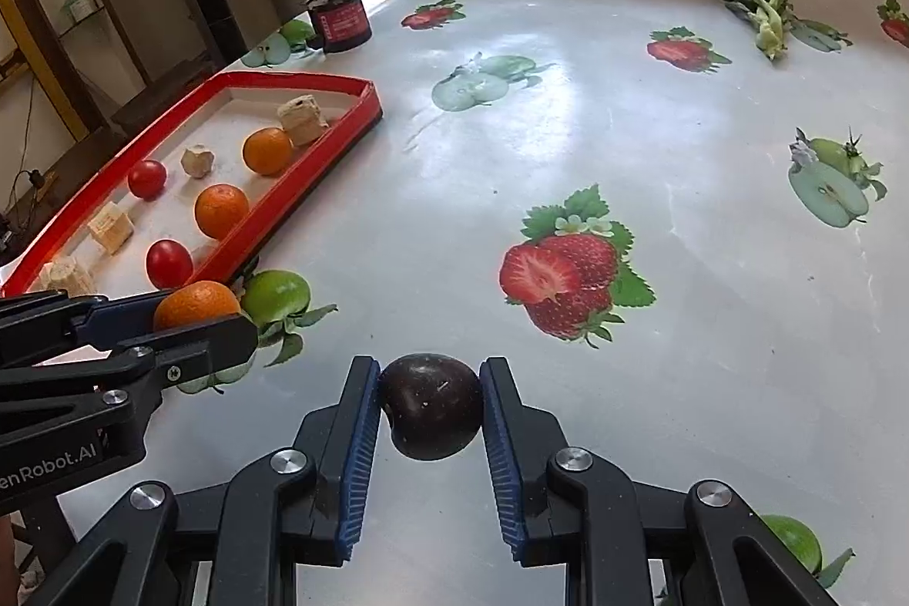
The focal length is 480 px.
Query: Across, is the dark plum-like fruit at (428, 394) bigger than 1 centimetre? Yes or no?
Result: yes
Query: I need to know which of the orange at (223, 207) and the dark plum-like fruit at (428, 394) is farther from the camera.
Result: I think the orange.
